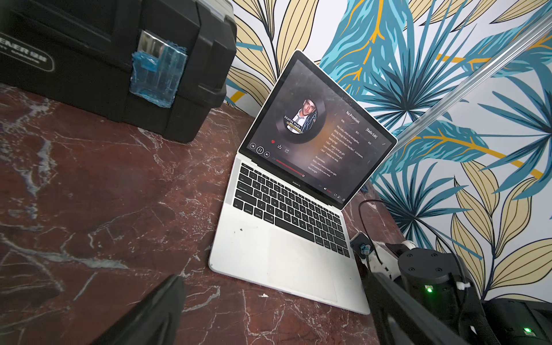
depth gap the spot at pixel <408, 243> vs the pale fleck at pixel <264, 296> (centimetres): 33.9
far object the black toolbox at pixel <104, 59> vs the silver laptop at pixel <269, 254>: silver laptop
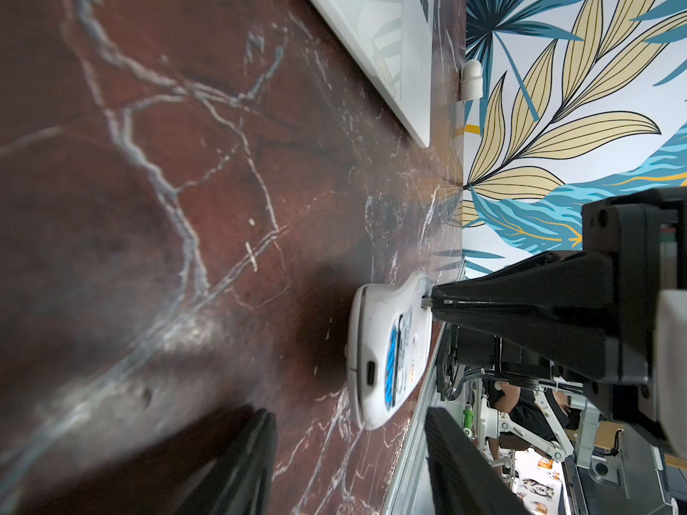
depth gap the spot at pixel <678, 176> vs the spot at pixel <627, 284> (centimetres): 40.7
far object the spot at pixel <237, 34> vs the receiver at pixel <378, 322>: receiver at pixel <378, 322>
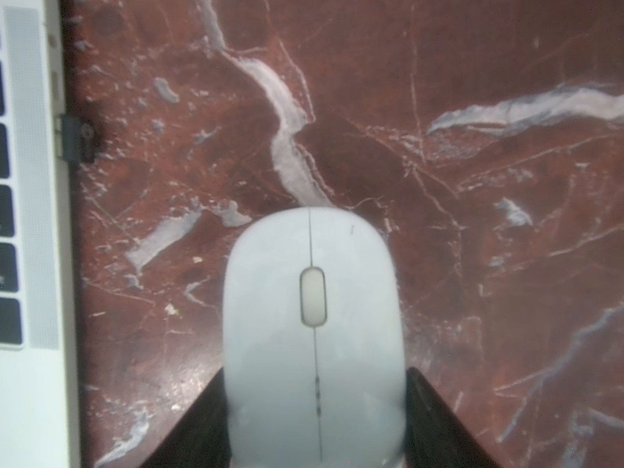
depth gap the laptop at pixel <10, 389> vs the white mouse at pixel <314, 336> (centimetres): 2.3
